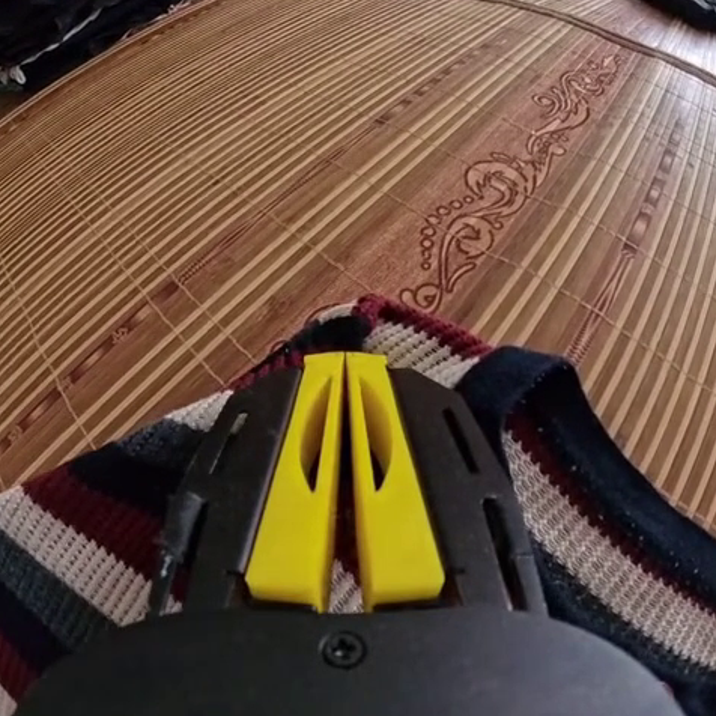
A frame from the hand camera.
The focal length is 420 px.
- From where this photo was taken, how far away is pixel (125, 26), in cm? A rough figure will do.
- The distance from the camera to pixel (125, 26) is 44 cm.
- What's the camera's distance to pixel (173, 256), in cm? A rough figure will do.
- The distance between the lens and pixel (173, 256) is 22 cm.
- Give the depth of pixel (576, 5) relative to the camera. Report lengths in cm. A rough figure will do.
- The camera is separated from pixel (576, 5) by 38 cm.
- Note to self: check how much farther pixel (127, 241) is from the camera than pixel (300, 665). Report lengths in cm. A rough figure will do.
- With pixel (300, 665) set to zero depth, pixel (127, 241) sits at 19 cm.
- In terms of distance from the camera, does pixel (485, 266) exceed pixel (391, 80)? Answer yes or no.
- No.
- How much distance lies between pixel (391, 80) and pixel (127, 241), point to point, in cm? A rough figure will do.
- Taking depth into account, pixel (391, 80) and pixel (127, 241) are 24 cm apart.
